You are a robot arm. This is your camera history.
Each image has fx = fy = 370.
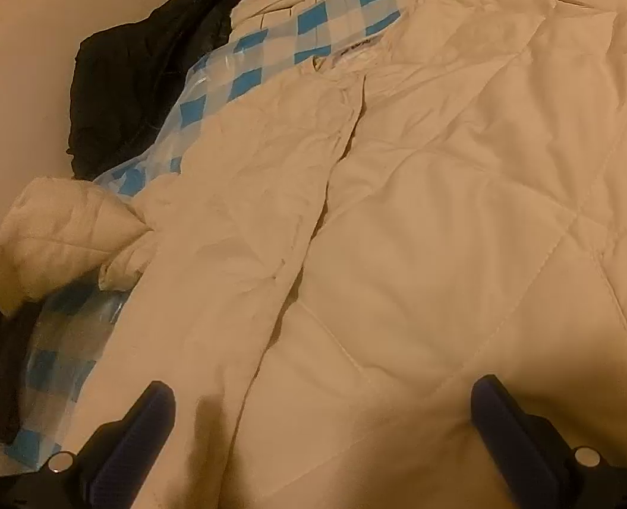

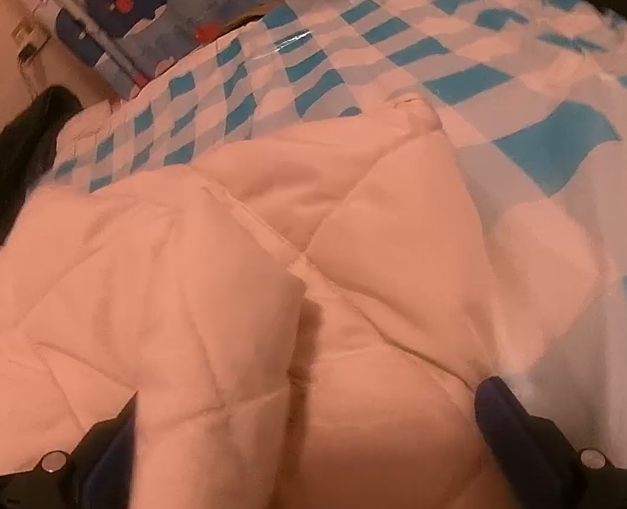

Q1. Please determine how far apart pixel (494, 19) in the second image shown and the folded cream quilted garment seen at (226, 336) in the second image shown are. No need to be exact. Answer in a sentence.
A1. The estimated distance from the folded cream quilted garment seen at (226, 336) in the second image shown to pixel (494, 19) in the second image shown is 0.41 meters.

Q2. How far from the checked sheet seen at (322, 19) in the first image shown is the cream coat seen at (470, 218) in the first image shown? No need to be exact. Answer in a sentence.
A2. The vector from the cream coat seen at (470, 218) in the first image shown to the checked sheet seen at (322, 19) in the first image shown has a length of 0.50 meters.

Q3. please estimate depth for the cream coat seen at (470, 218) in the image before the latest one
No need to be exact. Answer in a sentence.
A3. The z-distance from the camera to the cream coat seen at (470, 218) in the image before the latest one is 0.13 meters.

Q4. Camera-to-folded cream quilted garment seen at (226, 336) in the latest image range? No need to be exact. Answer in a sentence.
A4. The range from the camera to the folded cream quilted garment seen at (226, 336) in the latest image is 0.08 meters.

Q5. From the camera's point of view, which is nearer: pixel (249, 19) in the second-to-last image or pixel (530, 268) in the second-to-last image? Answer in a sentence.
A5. Between pixel (249, 19) in the second-to-last image and pixel (530, 268) in the second-to-last image, the one more in the foreground is pixel (530, 268) in the second-to-last image.

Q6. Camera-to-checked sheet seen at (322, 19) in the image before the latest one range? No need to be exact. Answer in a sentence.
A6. The z-distance from the camera to the checked sheet seen at (322, 19) in the image before the latest one is 0.49 meters.

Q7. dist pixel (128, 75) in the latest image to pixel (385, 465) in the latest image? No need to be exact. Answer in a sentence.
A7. The distance separating pixel (128, 75) in the latest image and pixel (385, 465) in the latest image is roughly 1.08 meters.

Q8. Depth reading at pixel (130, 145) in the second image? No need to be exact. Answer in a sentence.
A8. From where the picture was taken, pixel (130, 145) in the second image is about 0.63 meters away.

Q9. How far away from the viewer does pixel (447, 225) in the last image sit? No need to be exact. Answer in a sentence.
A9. Pixel (447, 225) in the last image appears at a camera distance of 0.12 meters.

